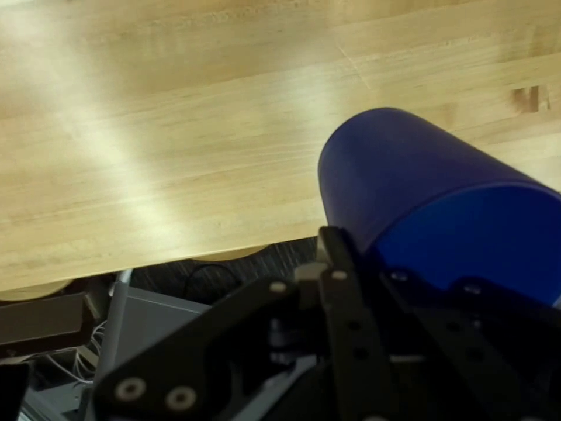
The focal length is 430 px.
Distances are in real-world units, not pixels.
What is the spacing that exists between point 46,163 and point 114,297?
1113 mm

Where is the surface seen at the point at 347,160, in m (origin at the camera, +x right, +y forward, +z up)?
(0.029, 0.187, 0.022)

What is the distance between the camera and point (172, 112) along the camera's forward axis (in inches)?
13.76

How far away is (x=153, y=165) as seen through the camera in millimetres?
377

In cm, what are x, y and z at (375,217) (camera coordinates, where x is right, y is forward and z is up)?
(3.3, 14.8, -0.3)

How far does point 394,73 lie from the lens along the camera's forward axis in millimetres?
355

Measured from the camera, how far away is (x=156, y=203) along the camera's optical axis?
0.401m

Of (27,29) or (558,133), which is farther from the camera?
(558,133)

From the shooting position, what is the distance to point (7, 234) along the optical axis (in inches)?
15.81

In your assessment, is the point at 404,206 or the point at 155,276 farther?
the point at 155,276

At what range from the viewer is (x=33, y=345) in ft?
4.922

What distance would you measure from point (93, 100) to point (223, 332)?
0.968 feet

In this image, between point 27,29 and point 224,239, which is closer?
point 27,29

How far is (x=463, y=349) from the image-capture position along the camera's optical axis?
90 millimetres

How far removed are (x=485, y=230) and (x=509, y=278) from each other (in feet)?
0.071

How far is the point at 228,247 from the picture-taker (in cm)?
44.4

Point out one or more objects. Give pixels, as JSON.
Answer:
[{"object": "blue cup", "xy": [443, 195]}]

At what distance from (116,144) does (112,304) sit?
3.696 ft
